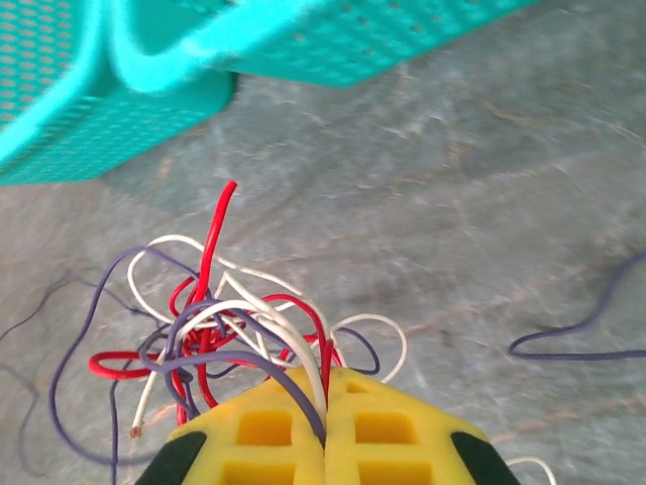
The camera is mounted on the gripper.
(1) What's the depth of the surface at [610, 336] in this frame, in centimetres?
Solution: 14.3
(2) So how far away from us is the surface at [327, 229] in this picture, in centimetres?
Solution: 21.4
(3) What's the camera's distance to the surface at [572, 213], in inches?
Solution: 6.0
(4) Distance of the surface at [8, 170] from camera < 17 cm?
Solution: No.
